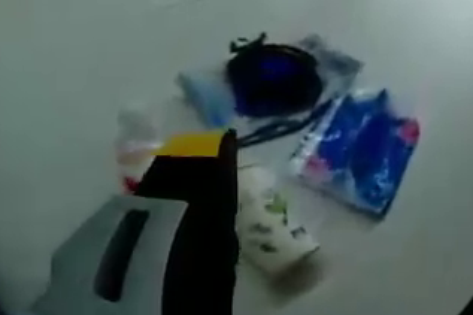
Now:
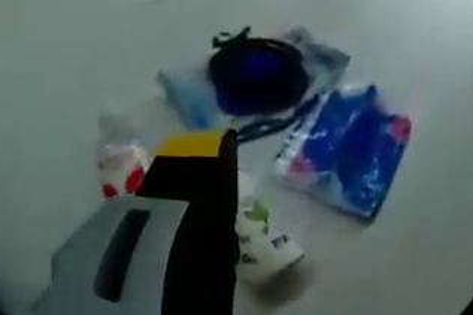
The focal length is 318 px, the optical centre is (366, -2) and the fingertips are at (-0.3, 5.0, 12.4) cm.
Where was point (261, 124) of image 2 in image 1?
[278, 125]
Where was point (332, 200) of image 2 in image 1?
[346, 197]
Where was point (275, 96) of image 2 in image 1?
[290, 98]
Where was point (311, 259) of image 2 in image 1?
[325, 251]
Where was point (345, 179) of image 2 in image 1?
[358, 177]
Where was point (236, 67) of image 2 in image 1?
[253, 71]
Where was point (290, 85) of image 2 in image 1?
[305, 89]
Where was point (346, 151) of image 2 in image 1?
[359, 152]
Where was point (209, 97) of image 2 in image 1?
[227, 99]
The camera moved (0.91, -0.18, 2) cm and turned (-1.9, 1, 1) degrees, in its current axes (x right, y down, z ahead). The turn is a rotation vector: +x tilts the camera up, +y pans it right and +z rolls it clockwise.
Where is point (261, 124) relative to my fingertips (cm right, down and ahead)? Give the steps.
Match in image 1: (278, 125)
Lens distortion: too large to triangulate
Estimated depth ≈ 29.5 cm
Right of the camera ≈ -10.8 cm
Down from the camera ≈ 13.0 cm
From the fingertips = (right, down, depth) - fingertips = (-10.8, 13.0, 29.5) - (-0.3, 5.0, 12.4) = (-10.5, 8.0, 17.1) cm
Would closing now pinch that exact spot? no
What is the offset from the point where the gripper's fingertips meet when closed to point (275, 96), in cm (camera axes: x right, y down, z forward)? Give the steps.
Match in image 1: (290, 98)
Lens distortion: too large to triangulate
Estimated depth ≈ 32.7 cm
Right of the camera ≈ -10.0 cm
Down from the camera ≈ 10.8 cm
From the fingertips = (right, down, depth) - fingertips = (-10.0, 10.8, 32.7) - (-0.3, 5.0, 12.4) = (-9.7, 5.8, 20.3) cm
Would closing now pinch that exact spot? no
